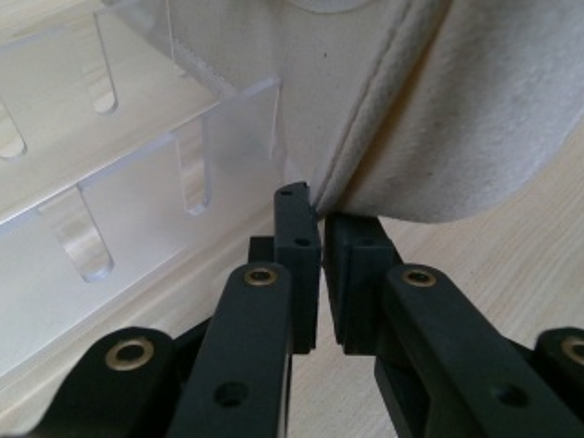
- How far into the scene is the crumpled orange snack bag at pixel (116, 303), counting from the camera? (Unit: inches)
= Not in view
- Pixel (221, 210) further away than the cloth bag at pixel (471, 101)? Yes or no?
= Yes
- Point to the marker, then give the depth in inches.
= Marker not visible
